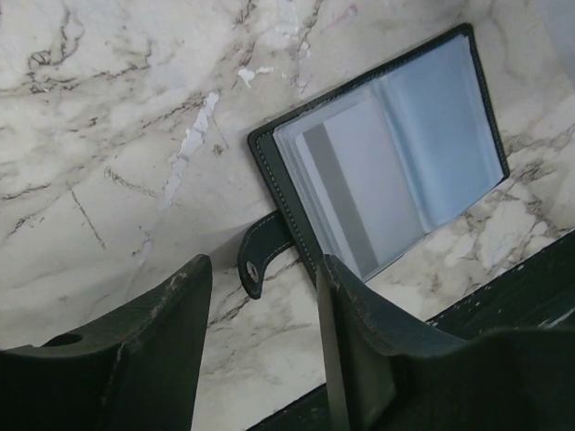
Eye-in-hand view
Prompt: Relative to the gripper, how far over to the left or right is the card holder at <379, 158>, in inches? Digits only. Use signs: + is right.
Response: 2.3

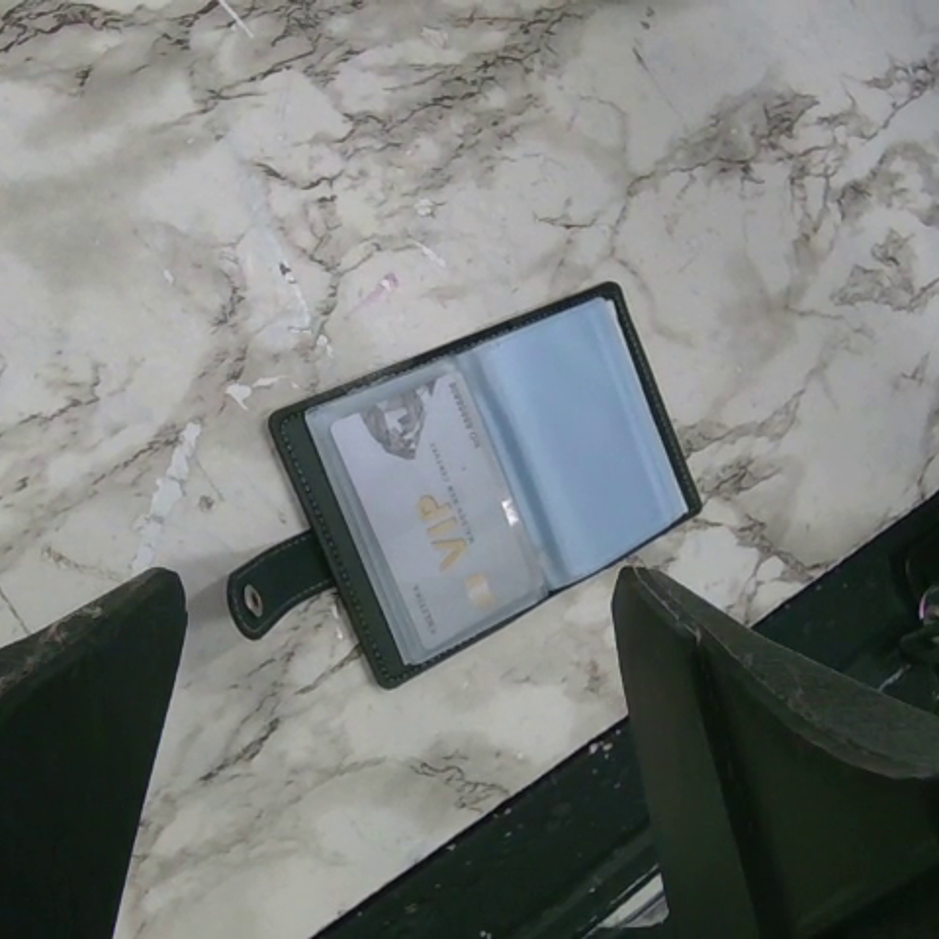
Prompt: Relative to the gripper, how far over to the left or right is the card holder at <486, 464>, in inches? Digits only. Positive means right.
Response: 0.9

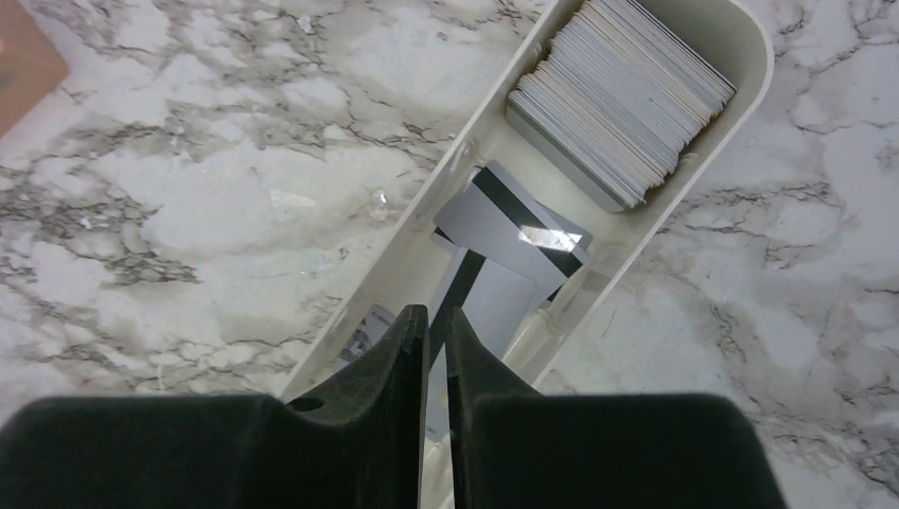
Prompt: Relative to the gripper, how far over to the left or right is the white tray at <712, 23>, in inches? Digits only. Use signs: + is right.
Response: 5.1

